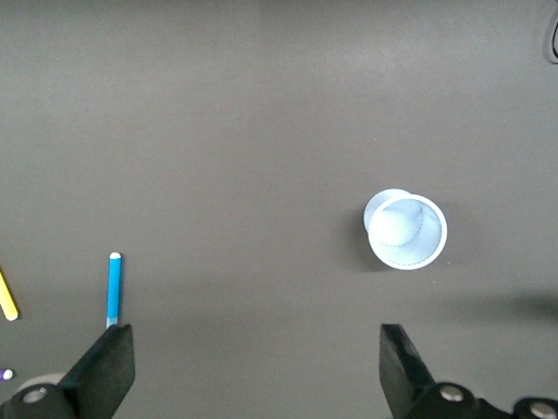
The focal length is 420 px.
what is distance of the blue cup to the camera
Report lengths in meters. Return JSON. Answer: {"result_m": 0.579}
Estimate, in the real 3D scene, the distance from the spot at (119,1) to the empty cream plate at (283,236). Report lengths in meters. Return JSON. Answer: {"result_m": null}
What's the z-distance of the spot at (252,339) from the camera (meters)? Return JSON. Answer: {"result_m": 0.629}
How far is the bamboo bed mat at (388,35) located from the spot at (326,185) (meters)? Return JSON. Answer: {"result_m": null}
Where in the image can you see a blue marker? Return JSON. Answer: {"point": [114, 287]}
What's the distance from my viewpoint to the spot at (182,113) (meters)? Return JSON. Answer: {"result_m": 0.582}
